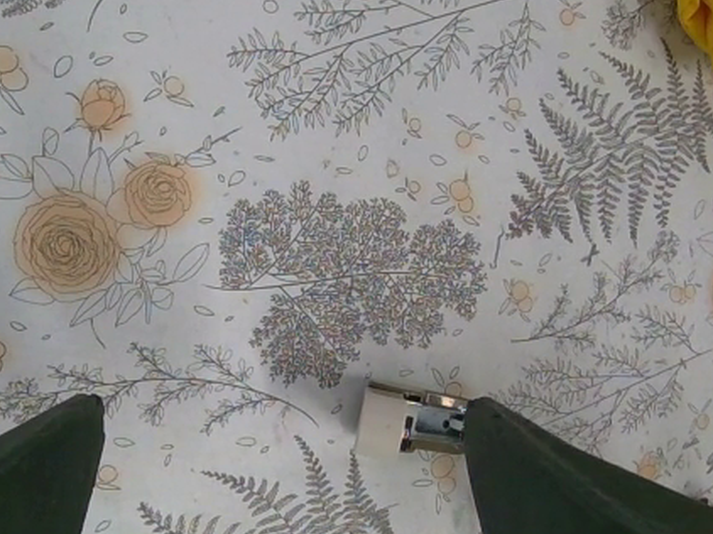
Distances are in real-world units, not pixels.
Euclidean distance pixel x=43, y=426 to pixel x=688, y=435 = 372 millimetres
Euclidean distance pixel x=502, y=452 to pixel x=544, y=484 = 21 millimetres
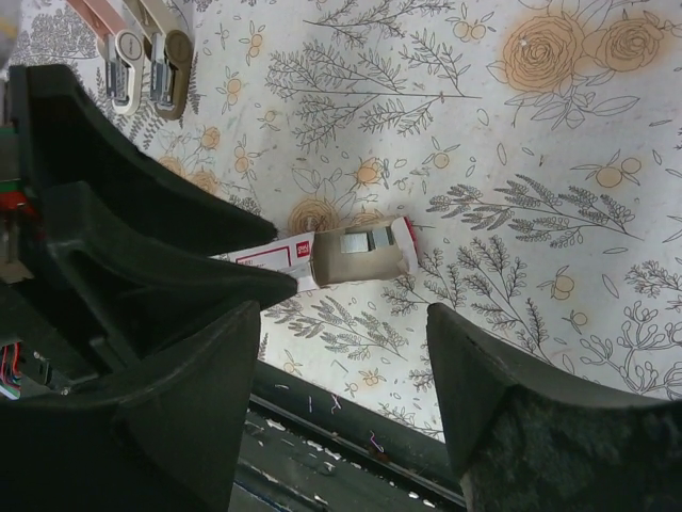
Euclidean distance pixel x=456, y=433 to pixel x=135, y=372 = 80 millimetres
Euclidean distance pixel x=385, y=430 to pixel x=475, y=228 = 151 millimetres
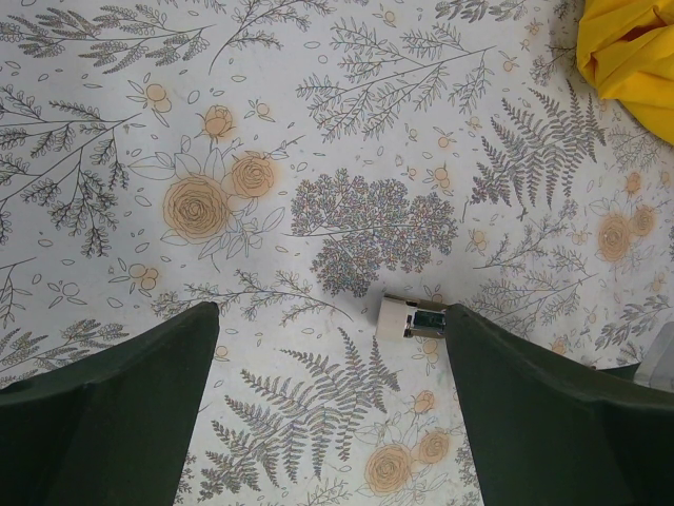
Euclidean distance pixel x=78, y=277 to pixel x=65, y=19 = 145 millimetres
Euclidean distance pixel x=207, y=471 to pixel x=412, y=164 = 254 millimetres
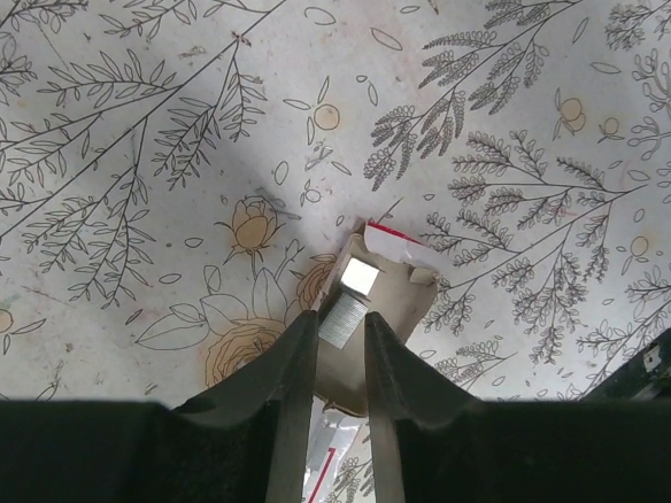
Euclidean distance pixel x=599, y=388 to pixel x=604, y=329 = 35 millimetres
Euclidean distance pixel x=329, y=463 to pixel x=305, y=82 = 137 millimetres
